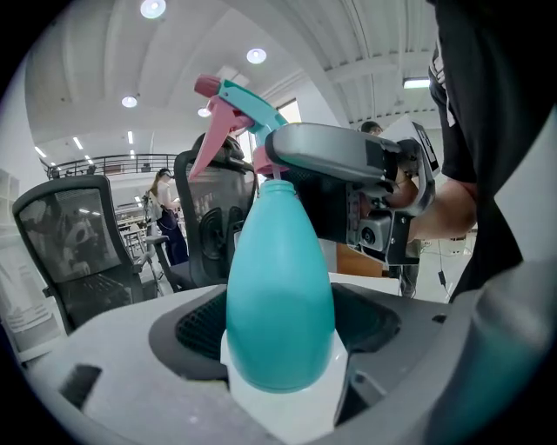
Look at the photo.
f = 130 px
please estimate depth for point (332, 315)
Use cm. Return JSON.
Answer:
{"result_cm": 8.4}
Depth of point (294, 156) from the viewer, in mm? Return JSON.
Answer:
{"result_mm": 71}
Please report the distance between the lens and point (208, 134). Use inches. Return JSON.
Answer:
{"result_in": 2.6}
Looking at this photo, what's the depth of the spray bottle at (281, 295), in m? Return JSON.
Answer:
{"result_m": 0.075}
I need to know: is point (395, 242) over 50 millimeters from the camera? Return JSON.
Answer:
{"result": true}
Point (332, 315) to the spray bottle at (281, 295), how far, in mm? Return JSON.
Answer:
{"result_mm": 48}
